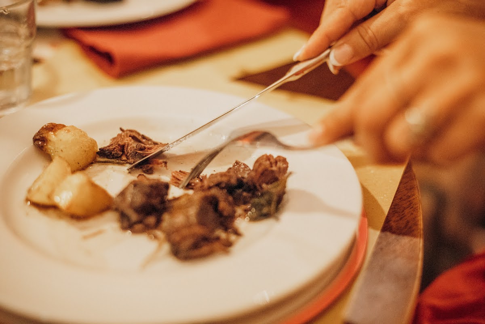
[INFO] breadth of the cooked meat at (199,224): 45 mm.
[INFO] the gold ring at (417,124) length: 19 mm.
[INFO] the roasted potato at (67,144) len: 44 mm.
